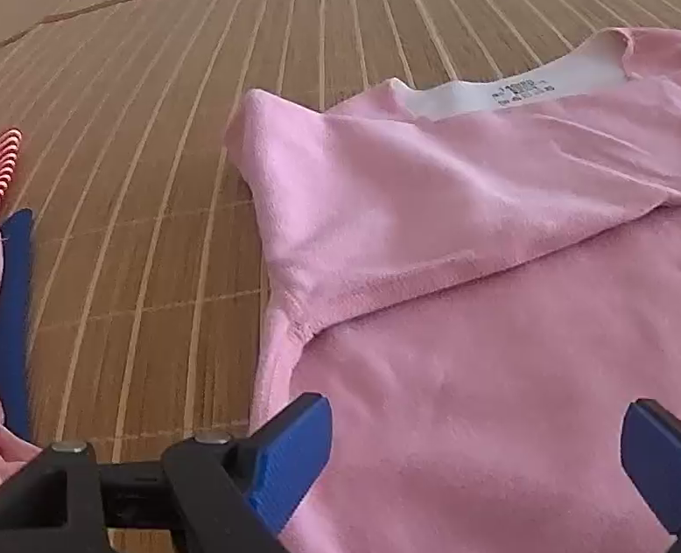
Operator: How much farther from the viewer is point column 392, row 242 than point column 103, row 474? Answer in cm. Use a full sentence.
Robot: The distance from the camera to point column 392, row 242 exceeds that to point column 103, row 474 by 16.7 cm.
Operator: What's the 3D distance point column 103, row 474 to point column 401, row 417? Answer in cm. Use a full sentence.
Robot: Going straight from point column 103, row 474 to point column 401, row 417 covers 13.2 cm.
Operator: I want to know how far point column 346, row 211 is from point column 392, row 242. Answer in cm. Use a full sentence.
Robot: The straight-line distance between point column 346, row 211 and point column 392, row 242 is 2.7 cm.
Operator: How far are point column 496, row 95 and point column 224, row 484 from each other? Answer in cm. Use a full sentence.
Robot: The estimated distance from point column 224, row 484 to point column 496, row 95 is 31.9 cm.
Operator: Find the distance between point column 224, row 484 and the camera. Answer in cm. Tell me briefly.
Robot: The depth of point column 224, row 484 is 8.9 cm.
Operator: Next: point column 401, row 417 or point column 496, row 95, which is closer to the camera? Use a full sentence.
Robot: Of point column 401, row 417 and point column 496, row 95, the one in front from the camera's view is point column 401, row 417.
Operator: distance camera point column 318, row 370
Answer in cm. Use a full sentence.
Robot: Relative to the camera, point column 318, row 370 sits at a depth of 23.2 cm.
